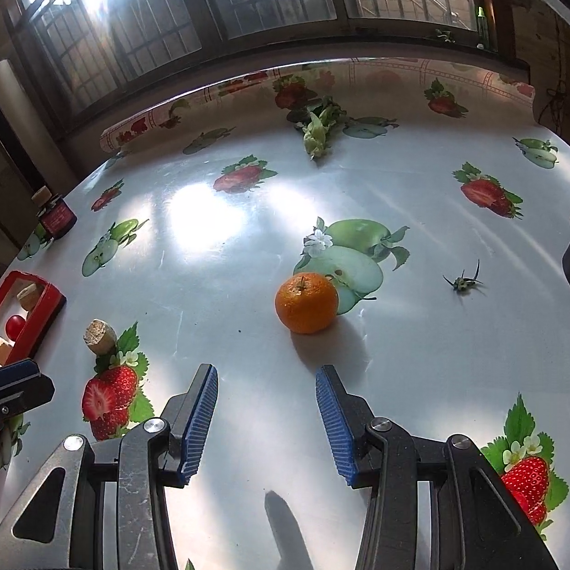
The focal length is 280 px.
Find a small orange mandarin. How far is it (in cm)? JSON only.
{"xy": [306, 303], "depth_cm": 14.8}
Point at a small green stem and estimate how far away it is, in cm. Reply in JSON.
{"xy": [463, 282], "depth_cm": 15.3}
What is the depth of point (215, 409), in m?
0.15
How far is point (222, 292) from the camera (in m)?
0.20
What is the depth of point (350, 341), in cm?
15.6
